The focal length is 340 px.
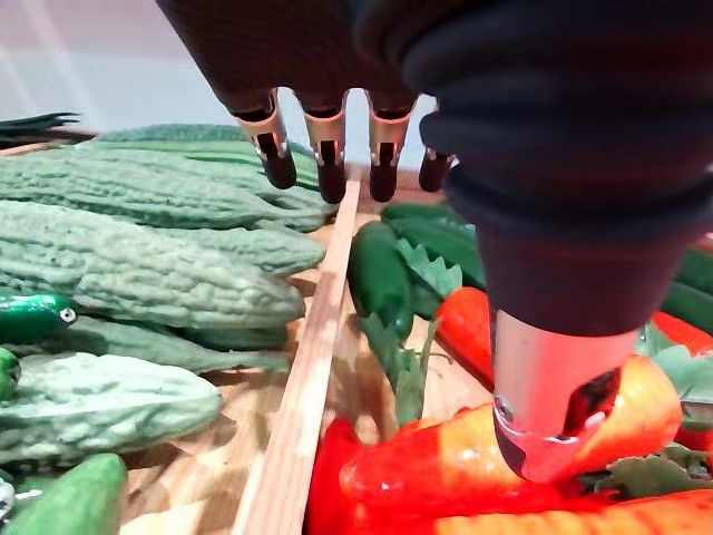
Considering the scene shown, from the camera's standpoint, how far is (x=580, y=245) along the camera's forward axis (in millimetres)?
52

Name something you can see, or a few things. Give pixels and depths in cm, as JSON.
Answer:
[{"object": "carrot", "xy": [413, 474], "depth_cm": 12.1}, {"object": "wooden divider", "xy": [301, 390], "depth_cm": 14.0}]

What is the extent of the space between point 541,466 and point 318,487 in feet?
0.263

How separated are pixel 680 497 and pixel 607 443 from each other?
0.029 m

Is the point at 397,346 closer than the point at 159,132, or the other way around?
the point at 397,346

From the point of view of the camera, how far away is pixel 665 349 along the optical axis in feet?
0.559

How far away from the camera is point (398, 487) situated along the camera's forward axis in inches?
4.68

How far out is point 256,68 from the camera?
8.6cm

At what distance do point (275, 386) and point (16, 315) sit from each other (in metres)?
0.120

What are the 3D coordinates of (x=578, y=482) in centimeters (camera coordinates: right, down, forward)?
(8.2, 7.8, 12.9)

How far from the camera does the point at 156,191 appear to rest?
25.1 centimetres

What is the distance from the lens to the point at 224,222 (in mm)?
259

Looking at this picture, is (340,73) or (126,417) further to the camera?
(126,417)

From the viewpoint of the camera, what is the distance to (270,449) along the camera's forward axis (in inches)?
4.59

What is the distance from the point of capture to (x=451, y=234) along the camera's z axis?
0.313 meters

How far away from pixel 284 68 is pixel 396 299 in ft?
0.595

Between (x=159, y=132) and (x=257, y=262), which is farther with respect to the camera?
(x=159, y=132)

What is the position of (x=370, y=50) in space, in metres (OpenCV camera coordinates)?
(0.001, -0.043, 0.064)
